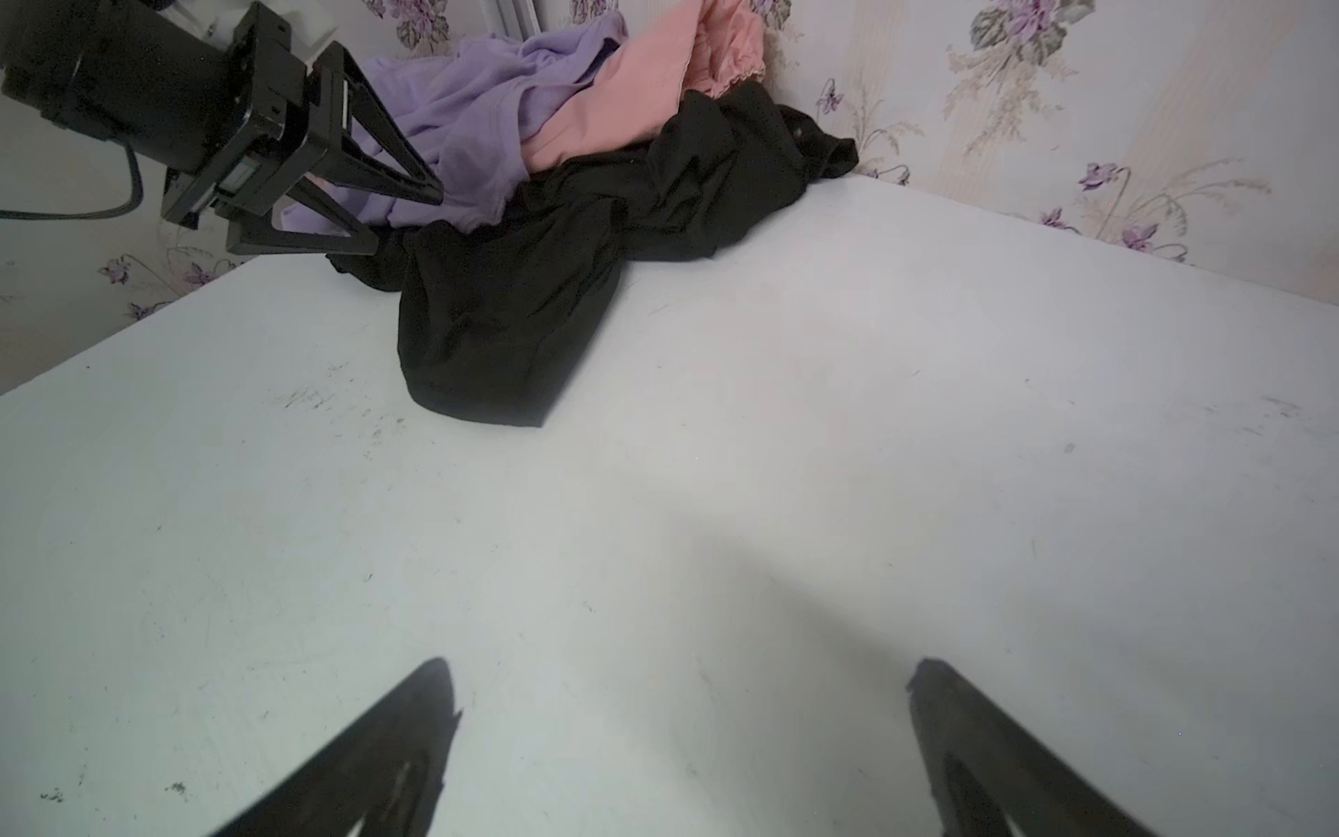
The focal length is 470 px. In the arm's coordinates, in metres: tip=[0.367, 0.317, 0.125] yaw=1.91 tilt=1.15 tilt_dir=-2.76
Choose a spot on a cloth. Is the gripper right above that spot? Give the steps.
Cloth: at (508, 326)
Spot straight below the gripper: (704, 751)
Error right in the picture ≈ -0.124 m
Error up in the picture ≈ 0.231 m
Picture right, in the arm's axes = (cos(yaw), sin(yaw)) = (cos(1.91), sin(1.91)) = (-0.333, 0.943)
Picture up, in the arm's axes = (-sin(yaw), cos(yaw)) = (-0.943, -0.333)
Move = error right * picture right + error up * picture up = -0.124 * (-0.333, 0.943) + 0.231 * (-0.943, -0.333) = (-0.177, -0.194) m
Target = tip + move = (0.367, 0.317) + (-0.177, -0.194) = (0.190, 0.123) m
Length of the move = sqrt((-0.177)^2 + (-0.194)^2) = 0.263 m
Lined up (within 0.02 m)? 0.263 >= 0.02, so no
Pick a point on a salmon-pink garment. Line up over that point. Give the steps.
Salmon-pink garment: at (623, 95)
Spot straight below the gripper: (704, 751)
Error right in the picture ≈ -0.042 m
Error up in the picture ≈ 0.411 m
Picture right, in the arm's axes = (cos(yaw), sin(yaw)) = (cos(1.91), sin(1.91)) = (-0.333, 0.943)
Picture up, in the arm's axes = (-sin(yaw), cos(yaw)) = (-0.943, -0.333)
Move = error right * picture right + error up * picture up = -0.042 * (-0.333, 0.943) + 0.411 * (-0.943, -0.333) = (-0.374, -0.176) m
Target = tip + move = (0.367, 0.317) + (-0.374, -0.176) = (-0.007, 0.141) m
Length of the move = sqrt((-0.374)^2 + (-0.176)^2) = 0.413 m
Already lined up (within 0.02 m)? 0.413 >= 0.02, so no
